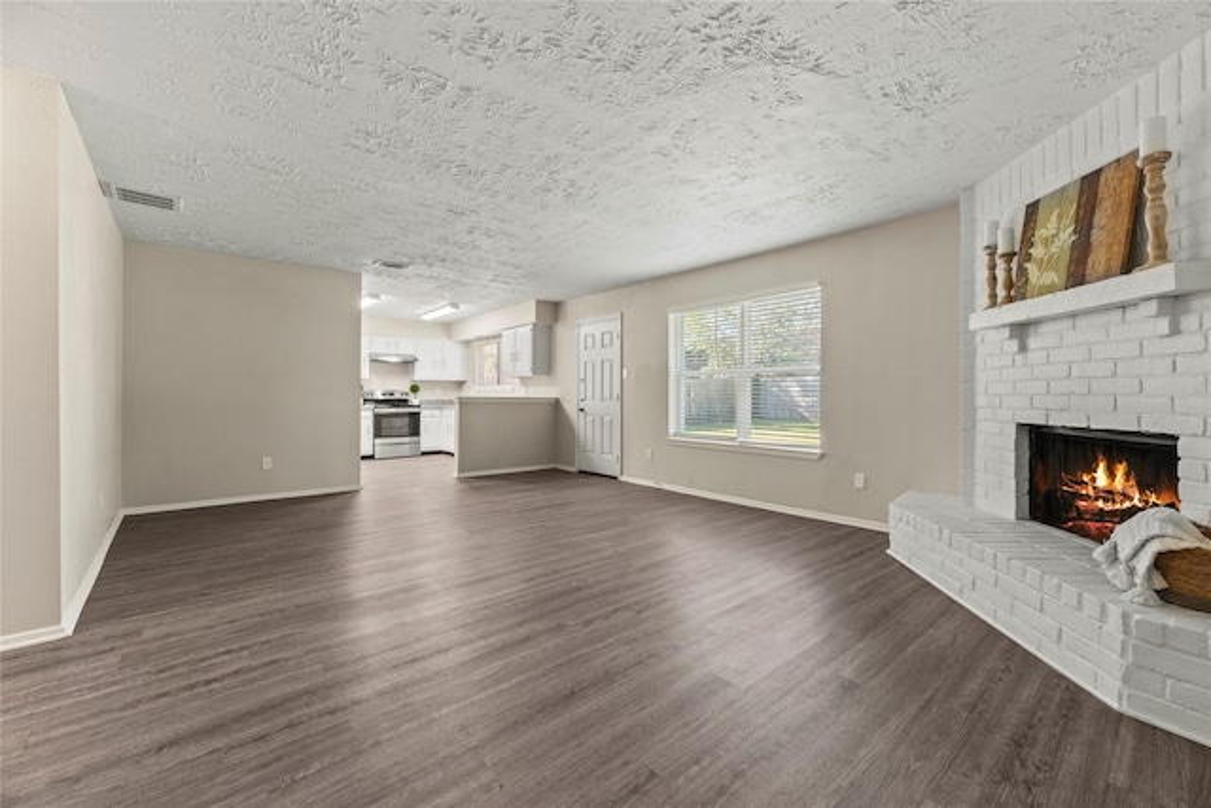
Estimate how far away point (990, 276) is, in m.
3.09
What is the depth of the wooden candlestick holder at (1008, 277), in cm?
298.0
